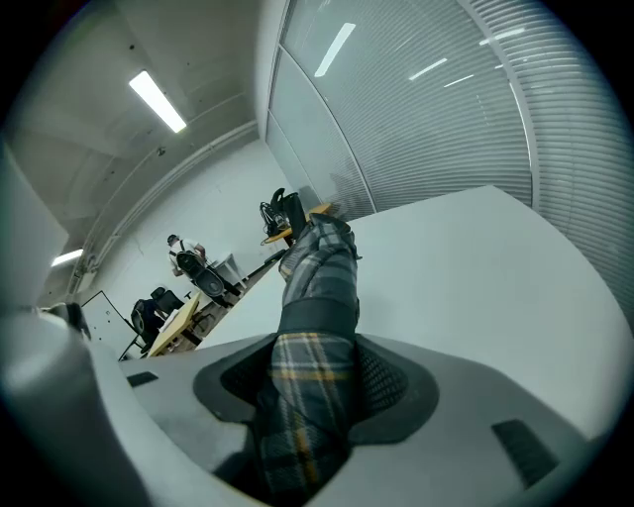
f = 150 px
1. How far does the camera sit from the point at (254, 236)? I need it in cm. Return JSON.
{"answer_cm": 303.8}
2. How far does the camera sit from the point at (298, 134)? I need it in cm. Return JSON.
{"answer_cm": 145.4}
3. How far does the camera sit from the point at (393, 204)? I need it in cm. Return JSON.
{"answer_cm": 101.3}
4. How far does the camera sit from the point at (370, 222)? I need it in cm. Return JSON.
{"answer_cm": 60.9}
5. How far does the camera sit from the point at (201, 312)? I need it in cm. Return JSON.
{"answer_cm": 297.9}
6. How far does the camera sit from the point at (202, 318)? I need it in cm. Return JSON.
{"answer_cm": 252.8}
